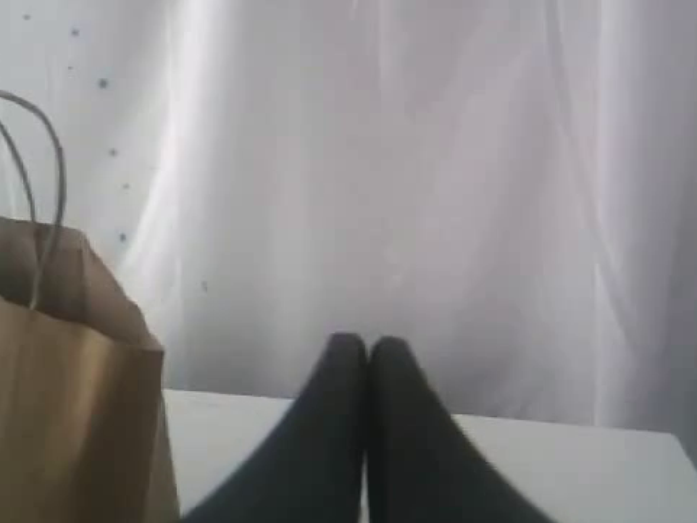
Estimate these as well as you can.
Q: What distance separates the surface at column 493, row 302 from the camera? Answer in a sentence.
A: The camera sees the surface at column 493, row 302 at a depth of 81.4 centimeters.
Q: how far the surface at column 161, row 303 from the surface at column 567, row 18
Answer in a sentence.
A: Measured point to point, the surface at column 161, row 303 and the surface at column 567, row 18 are 55.6 centimeters apart.
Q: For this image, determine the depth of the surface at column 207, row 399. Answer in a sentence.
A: Looking through the camera, the surface at column 207, row 399 is about 81.4 centimeters away.
